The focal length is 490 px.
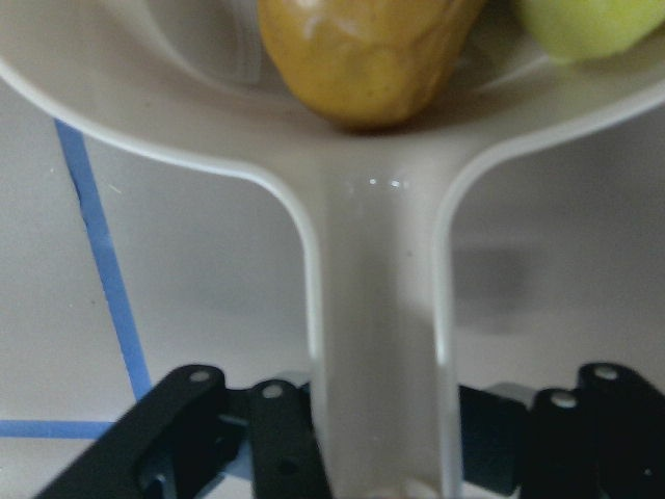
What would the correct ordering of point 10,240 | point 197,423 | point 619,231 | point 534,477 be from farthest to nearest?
point 10,240
point 619,231
point 197,423
point 534,477

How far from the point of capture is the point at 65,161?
183 mm

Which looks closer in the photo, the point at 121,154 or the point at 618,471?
the point at 618,471

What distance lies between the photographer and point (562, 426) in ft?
0.303

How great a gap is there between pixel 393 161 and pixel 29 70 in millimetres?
98

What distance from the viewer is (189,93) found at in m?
0.150

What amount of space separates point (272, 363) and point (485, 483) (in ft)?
0.351

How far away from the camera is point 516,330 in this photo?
0.590 ft

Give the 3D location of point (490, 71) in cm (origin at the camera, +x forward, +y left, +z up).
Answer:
(14.6, -4.5, 5.3)

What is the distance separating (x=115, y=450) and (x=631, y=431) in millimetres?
96

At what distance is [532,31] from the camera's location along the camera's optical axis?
0.138 meters

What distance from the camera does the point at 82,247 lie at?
7.61 inches

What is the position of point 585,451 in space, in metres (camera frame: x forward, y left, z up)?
(0.086, -0.043, -0.036)

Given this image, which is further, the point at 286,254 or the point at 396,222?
the point at 286,254

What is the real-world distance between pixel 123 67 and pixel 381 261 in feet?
0.315

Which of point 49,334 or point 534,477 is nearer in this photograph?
point 534,477

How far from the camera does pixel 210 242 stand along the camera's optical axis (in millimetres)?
185

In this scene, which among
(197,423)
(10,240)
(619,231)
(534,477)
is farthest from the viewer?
(10,240)

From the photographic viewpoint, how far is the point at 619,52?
0.119 m

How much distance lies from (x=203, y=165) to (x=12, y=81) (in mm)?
52

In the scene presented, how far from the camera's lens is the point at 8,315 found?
0.208 metres

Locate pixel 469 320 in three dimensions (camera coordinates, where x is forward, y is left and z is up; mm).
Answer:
(181, -48, -27)

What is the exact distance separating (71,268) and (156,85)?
94 millimetres
